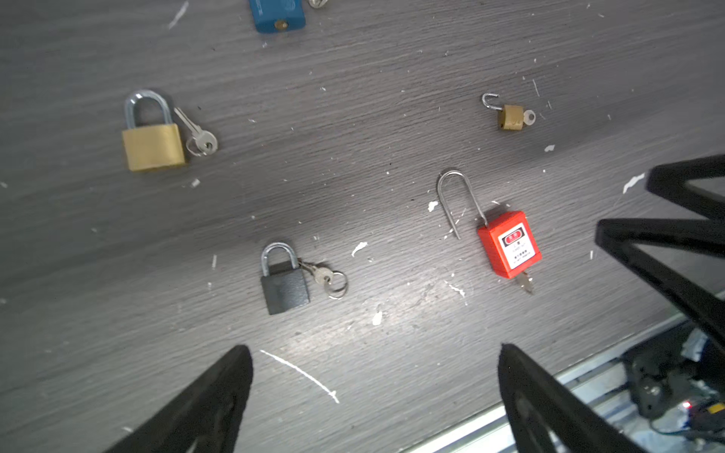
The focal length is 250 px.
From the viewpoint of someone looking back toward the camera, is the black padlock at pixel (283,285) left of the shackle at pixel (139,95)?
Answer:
Yes.
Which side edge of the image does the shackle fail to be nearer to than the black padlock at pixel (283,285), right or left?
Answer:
Right.
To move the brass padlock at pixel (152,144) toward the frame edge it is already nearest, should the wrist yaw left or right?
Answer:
Right.
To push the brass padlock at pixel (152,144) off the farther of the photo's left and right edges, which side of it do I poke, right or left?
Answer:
Left.
